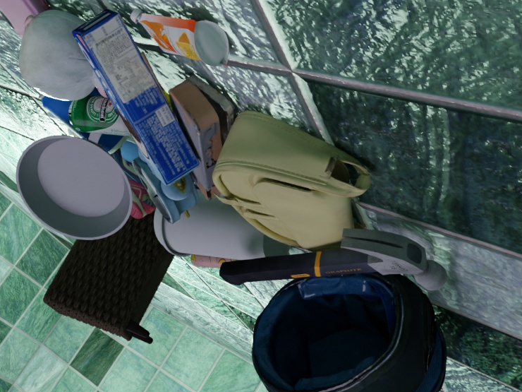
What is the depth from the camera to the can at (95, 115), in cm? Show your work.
Edges: (69, 120), (125, 125)
True size across the line of sight: about 7.9 cm
Apparent size = sqrt((125 - 69)^2 + (125 - 120)^2) = 56 px
Focal length: about 650 px
Distance = focal length * true size / apparent size = 650 * 7.9 / 56 = 91.7 cm
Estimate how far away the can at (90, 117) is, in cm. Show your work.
Edges: (44, 96), (117, 152)
True size across the line of sight: about 15.0 cm
Apparent size = sqrt((117 - 44)^2 + (152 - 96)^2) = 92 px
Distance = focal length * true size / apparent size = 650 * 15.0 / 92 = 106.0 cm
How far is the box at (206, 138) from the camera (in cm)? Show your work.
Edges: (182, 81), (218, 193)
True size across the line of sight: about 15.8 cm
Apparent size = sqrt((218 - 182)^2 + (193 - 81)^2) = 118 px
Distance = focal length * true size / apparent size = 650 * 15.8 / 118 = 87.0 cm
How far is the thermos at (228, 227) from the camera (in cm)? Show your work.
Edges: (155, 235), (287, 246)
True size across the line of sight: about 22.3 cm
Apparent size = sqrt((287 - 155)^2 + (246 - 235)^2) = 132 px
Distance = focal length * true size / apparent size = 650 * 22.3 / 132 = 109.8 cm
